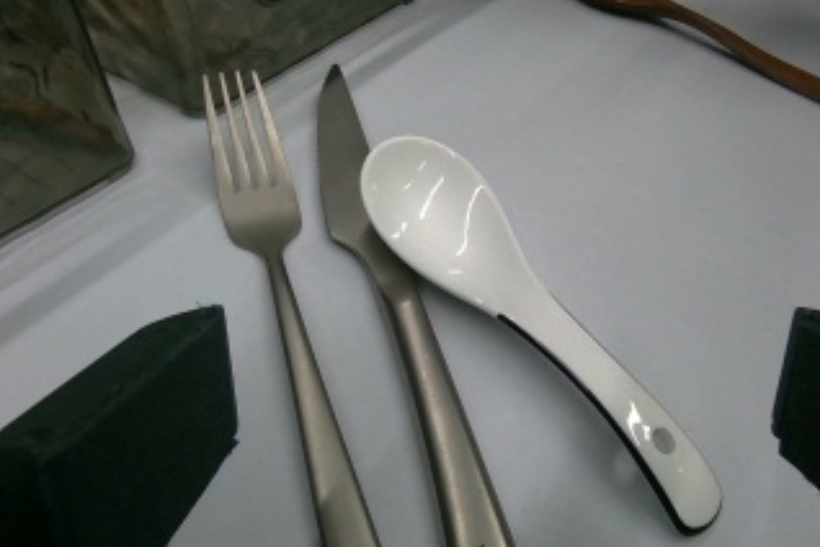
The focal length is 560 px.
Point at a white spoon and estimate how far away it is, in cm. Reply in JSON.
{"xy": [429, 199], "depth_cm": 16.9}
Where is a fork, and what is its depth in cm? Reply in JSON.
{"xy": [259, 199], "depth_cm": 18.1}
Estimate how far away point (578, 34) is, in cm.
28.8
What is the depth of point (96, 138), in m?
0.174
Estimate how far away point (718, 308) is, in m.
0.177
